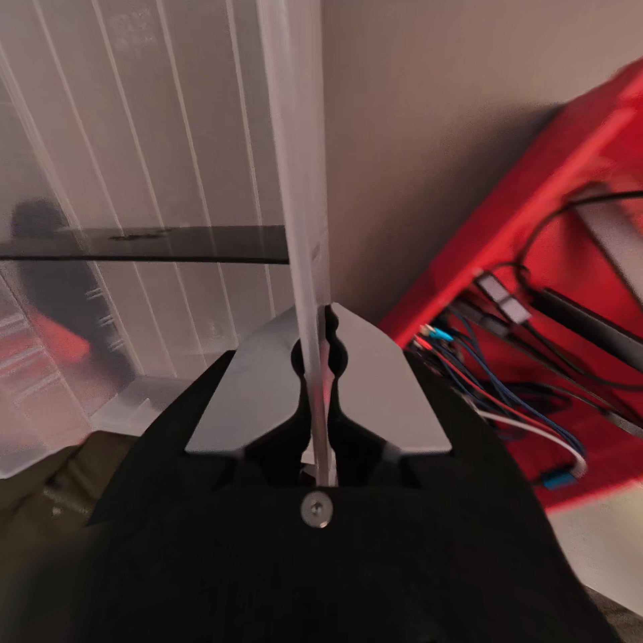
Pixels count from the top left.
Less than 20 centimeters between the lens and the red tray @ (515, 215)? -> Yes
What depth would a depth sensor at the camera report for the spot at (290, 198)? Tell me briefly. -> The camera is 7 centimeters from the spot at (290, 198).
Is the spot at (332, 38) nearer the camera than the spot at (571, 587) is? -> No
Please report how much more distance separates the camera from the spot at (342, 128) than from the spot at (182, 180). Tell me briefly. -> 4 centimeters.
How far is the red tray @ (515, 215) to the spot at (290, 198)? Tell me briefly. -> Around 12 centimeters.
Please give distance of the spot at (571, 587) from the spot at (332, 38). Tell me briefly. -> Around 28 centimeters.
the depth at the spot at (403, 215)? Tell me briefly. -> Around 24 centimeters.
